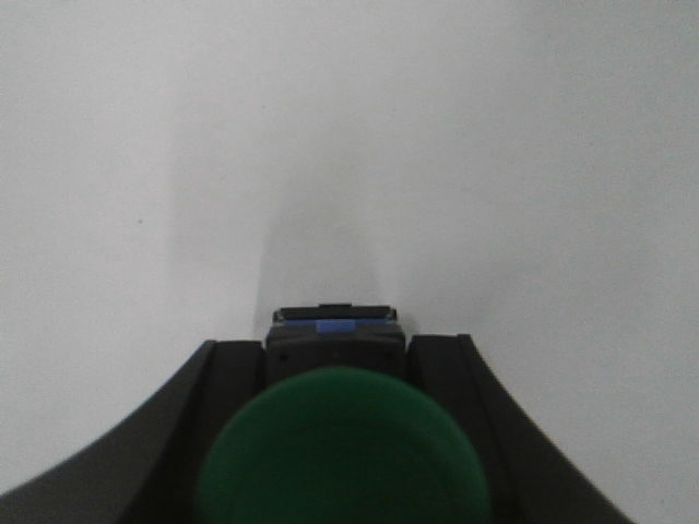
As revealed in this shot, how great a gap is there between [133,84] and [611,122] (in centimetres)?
13.2

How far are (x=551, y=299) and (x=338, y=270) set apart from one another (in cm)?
6.0

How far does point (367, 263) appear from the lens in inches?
5.94

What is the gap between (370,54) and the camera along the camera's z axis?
149mm

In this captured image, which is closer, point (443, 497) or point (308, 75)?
point (443, 497)

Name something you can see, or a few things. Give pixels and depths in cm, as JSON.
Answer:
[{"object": "green cap", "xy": [343, 448], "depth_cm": 7.7}, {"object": "white table", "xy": [327, 131], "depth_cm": 15.0}]

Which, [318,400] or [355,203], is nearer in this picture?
[318,400]

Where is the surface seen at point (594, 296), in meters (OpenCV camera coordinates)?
(0.071, 0.016, 0.150)

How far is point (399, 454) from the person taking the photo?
7.5 centimetres

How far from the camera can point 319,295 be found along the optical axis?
0.15m

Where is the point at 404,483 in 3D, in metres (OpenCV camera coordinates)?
(0.009, 0.033, 0.073)

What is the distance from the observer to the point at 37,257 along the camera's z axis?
0.15 metres

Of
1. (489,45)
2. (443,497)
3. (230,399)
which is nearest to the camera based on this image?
(443,497)

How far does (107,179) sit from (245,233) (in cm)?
4.1

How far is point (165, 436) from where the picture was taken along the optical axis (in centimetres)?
7.8

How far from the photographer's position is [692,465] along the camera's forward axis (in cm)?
15.1

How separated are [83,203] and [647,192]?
156 mm

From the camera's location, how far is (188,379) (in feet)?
0.32
